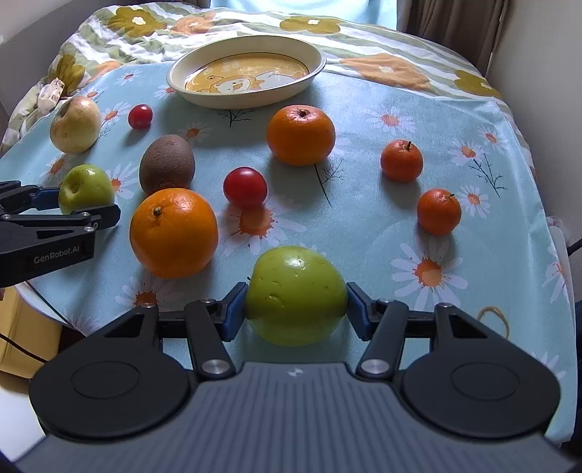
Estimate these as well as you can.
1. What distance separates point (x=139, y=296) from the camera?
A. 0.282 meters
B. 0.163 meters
B. 0.163 meters
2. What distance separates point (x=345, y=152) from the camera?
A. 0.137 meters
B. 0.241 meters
B. 0.241 meters
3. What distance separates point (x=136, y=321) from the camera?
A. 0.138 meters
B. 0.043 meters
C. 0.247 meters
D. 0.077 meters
D. 0.077 meters
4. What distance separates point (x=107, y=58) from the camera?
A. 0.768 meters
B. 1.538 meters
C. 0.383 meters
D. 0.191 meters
A. 0.768 meters
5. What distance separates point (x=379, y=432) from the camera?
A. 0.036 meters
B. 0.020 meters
A. 0.036 meters
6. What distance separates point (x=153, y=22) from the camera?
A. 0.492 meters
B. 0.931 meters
B. 0.931 meters
